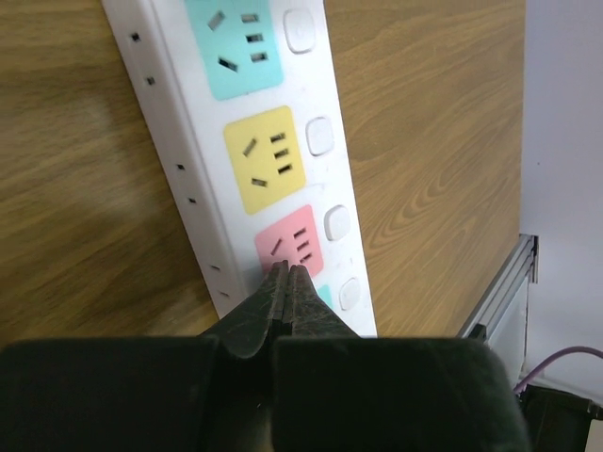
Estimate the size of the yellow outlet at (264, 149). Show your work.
Physical size ≈ 3.3 cm
Edges: (255, 116), (279, 200)
Size in the image = sqrt((279 - 255)^2 + (200 - 116)^2) = 87 px
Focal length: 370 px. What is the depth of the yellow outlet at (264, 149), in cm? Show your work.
Depth = focal length * physical size / size in the image = 370 * 3.3 / 87 = 14.0 cm
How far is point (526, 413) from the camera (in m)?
0.342
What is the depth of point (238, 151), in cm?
12.8
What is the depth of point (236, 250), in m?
0.134
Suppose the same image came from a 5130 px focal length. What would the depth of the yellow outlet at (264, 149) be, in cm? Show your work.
Depth = focal length * physical size / size in the image = 5130 * 3.3 / 87 = 194.6 cm
